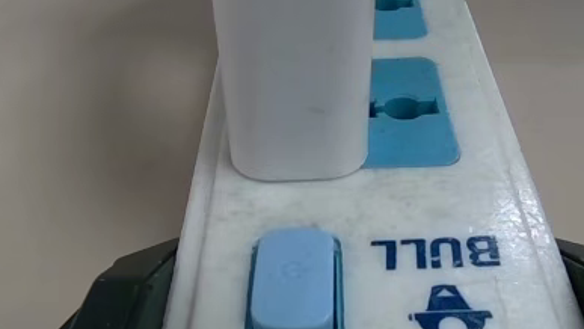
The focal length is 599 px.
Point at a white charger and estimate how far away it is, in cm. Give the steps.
Pixel: (293, 19)
Edge pixels: (214, 15), (373, 15)
Apparent span = 373 - 214 = 159 px
True span ≈ 2.2 cm
Depth = focal length · true span / apparent span = 599 · 2.2 / 159 = 8.3 cm
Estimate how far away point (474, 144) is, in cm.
10.4
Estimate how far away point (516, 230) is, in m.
0.089
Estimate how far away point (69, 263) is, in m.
0.124
